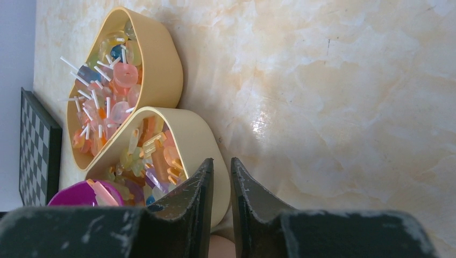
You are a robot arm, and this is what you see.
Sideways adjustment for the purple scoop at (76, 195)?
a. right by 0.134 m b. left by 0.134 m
b. left by 0.134 m
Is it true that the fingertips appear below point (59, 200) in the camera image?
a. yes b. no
b. no
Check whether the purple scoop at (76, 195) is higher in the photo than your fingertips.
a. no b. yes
a. no
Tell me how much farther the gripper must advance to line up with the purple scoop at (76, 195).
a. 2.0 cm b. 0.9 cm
b. 0.9 cm
